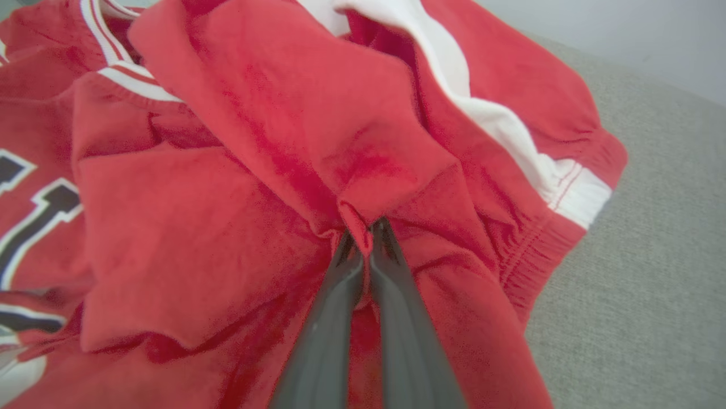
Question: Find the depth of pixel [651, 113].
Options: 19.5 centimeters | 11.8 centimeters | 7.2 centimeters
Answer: 19.5 centimeters

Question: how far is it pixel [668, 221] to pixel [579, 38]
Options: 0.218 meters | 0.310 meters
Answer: 0.310 meters

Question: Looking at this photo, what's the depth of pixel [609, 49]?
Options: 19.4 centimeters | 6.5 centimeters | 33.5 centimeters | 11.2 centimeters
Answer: 33.5 centimeters

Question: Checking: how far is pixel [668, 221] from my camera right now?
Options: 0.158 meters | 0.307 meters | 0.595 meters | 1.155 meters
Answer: 0.158 meters

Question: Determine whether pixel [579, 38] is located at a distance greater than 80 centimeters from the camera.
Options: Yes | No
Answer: No

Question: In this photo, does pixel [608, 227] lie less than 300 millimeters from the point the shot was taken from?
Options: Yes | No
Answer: Yes

